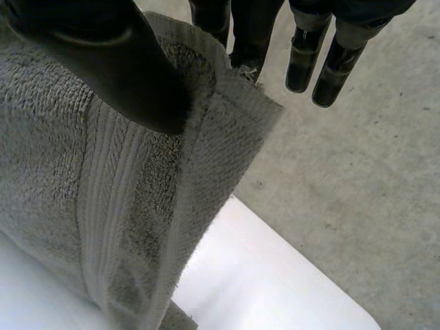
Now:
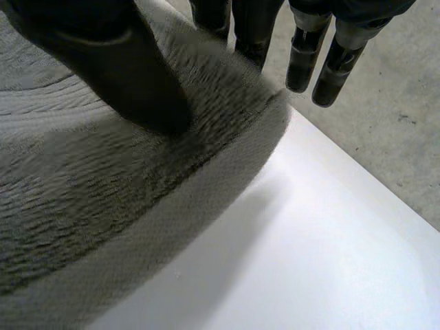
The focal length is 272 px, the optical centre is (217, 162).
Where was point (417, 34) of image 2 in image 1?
[328, 175]
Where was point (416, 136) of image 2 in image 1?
[338, 238]
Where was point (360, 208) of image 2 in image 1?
[300, 296]
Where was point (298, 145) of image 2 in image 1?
[258, 250]
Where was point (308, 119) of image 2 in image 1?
[267, 223]
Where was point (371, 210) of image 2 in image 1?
[309, 295]
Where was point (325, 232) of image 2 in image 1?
[274, 317]
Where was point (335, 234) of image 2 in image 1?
[281, 318]
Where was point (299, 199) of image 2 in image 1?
[257, 294]
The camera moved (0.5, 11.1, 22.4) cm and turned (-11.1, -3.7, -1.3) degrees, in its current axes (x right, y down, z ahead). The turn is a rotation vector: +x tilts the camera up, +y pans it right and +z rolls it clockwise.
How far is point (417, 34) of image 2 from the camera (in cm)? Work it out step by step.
Match in image 1: (328, 175)
Lens distortion: small
With the camera's turn undone = (328, 175) rotated by (11.1, 3.7, 1.3) degrees = (350, 124)
Disparity in y = 124 - 34 = 90 px
Pixels from centre = 124 - 162 = -38 px
Depth = (focal length * move down - pixels from centre * move ahead) / disparity = (272 * 11.1 - (-38) * 22.4) / 90 = (3019.2 - (-851.2)) / 90 = 3870.4 / 90 = 43.0 cm
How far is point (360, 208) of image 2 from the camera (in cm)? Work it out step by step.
Match in image 1: (300, 296)
Lens distortion: small
With the camera's turn undone = (300, 296) rotated by (11.1, 3.7, 1.3) degrees = (310, 239)
Disparity in x = 310 - 360 = -50 px
Pixels from centre = 310 - 217 = 93 px
Depth = (focal length * move right - pixels from centre * move ahead) / disparity = (272 * 0.5 - 93 * 22.4) / (-50) = (136 - 2083.2) / (-50) = -1947.2 / (-50) = 38.9 cm
